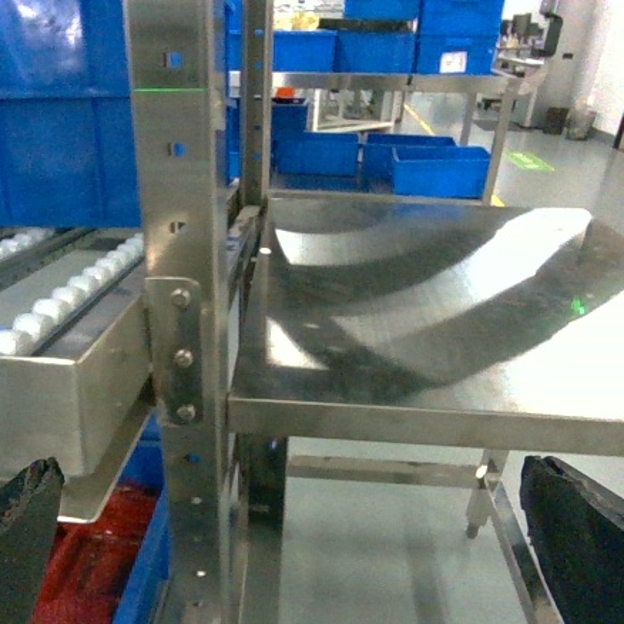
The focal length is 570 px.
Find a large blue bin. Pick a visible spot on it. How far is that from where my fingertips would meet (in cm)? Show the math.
Where the fingertips would meet: pixel (285, 483), depth ≈ 10.1 cm
Large blue bin: pixel (24, 160), depth ≈ 72.8 cm
Forward = object depth - fingertip depth = 72.8 - 10.1 = 62.7 cm
Right of the fingertips ≈ -27.7 cm
Down from the fingertips ≈ -27.1 cm
Straight-line distance = sqrt(forward^2 + right^2 + down^2) = sqrt(62.7^2 + (-27.7)^2 + (-27.1)^2) = 73.7 cm
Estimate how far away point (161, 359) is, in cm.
42.5
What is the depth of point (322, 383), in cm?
50.7
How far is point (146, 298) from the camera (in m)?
0.398
